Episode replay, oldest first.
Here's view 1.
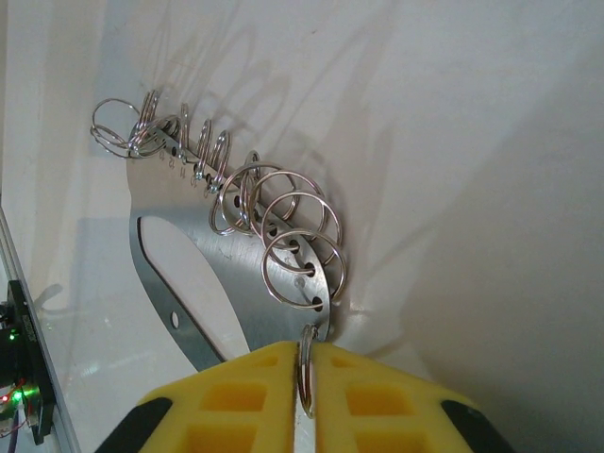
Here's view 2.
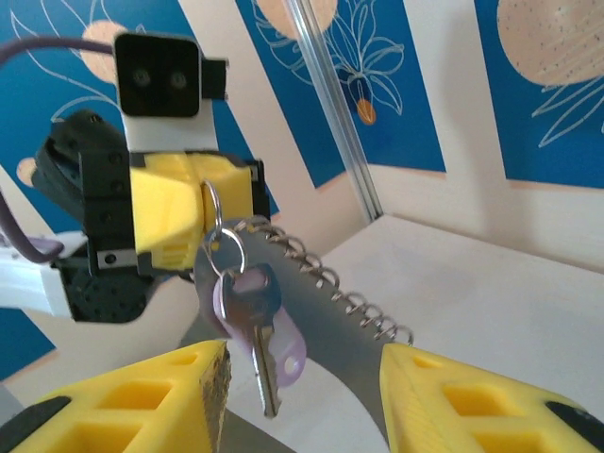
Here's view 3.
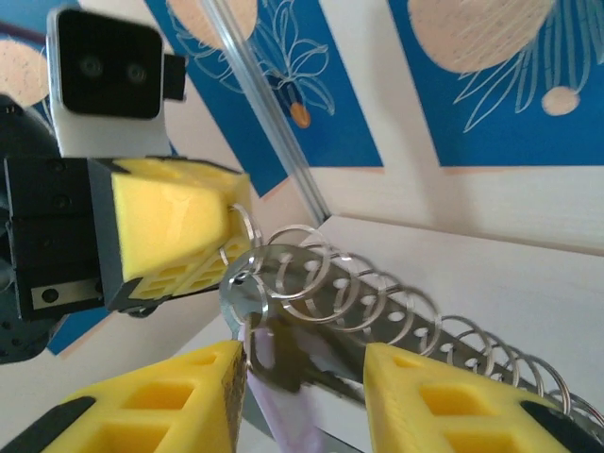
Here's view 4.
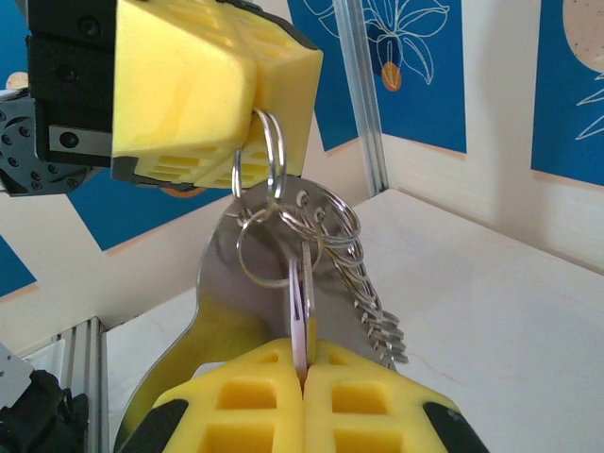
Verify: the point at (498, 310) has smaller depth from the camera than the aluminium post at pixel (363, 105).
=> yes
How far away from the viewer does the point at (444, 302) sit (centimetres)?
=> 56.4 centimetres
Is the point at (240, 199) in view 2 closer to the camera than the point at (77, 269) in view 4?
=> yes
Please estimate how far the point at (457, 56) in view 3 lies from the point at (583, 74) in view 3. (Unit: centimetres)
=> 14.7 centimetres
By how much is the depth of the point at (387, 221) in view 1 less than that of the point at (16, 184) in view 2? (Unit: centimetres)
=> 55.3 centimetres
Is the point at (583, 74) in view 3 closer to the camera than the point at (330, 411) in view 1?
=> no
